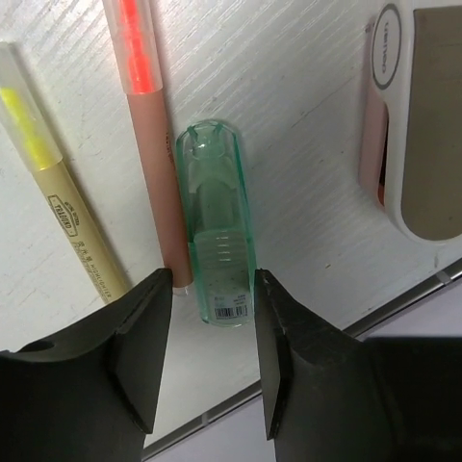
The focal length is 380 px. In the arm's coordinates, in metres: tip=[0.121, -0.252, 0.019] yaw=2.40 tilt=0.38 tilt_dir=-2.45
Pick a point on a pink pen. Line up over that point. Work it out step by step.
Pink pen: at (129, 16)
Where the gripper would land: (212, 277)
Error right in the image ≈ -0.021 m
Error up in the image ≈ 0.089 m
Image right, in the arm's axes = (cos(yaw), sin(yaw)) = (cos(2.40), sin(2.40)) = (-0.737, 0.675)
Image up, in the arm's axes = (-sin(yaw), cos(yaw)) = (-0.675, -0.737)
Move = error right * image right + error up * image up = -0.021 * (-0.737, 0.675) + 0.089 * (-0.675, -0.737) = (-0.045, -0.080) m
Target = tip + move = (0.121, -0.252) + (-0.045, -0.080) = (0.076, -0.332) m
Length of the move = sqrt((-0.045)^2 + (-0.080)^2) = 0.092 m
Already lined up (within 0.02 m)? 0.092 >= 0.02, so no
